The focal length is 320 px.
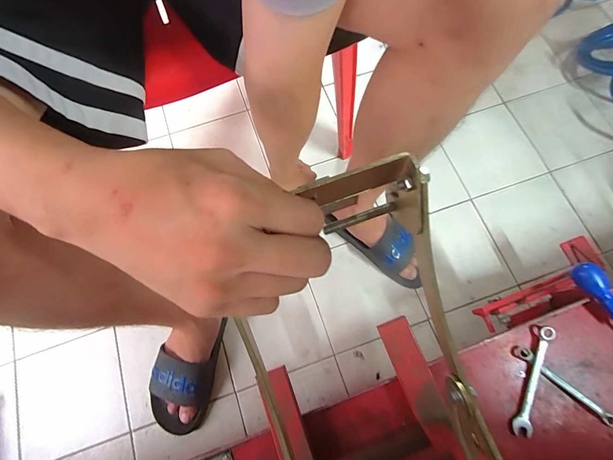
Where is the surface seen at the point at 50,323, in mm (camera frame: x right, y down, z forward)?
(-266, 97, 331)

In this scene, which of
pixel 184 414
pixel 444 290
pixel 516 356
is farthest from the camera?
pixel 444 290

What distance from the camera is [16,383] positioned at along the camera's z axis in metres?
0.611

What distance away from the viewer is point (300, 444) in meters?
0.390

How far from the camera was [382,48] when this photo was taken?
2.749ft

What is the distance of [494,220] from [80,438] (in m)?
0.911

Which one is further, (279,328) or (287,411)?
(279,328)

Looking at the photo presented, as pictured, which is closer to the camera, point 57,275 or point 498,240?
point 57,275

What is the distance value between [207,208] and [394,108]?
27.6 cm

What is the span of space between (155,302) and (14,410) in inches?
17.52

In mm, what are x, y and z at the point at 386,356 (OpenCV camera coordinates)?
(150, 238, 610)

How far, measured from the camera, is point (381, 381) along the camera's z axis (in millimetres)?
596

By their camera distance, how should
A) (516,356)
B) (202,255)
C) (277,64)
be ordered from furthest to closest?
(516,356)
(277,64)
(202,255)

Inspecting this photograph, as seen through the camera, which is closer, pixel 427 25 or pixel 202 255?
pixel 202 255

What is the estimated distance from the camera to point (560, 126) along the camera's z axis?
757 millimetres

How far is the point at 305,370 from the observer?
1.983 feet

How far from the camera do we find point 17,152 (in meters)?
0.148

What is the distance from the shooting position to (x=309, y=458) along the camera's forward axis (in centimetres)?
38.4

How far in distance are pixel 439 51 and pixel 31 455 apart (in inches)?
34.20

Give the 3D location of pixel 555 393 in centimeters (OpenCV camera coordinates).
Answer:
(32.8, 21.5, 43.0)

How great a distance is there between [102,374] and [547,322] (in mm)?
763

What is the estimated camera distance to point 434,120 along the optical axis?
34.4 centimetres

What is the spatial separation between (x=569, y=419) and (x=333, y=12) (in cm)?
54.9
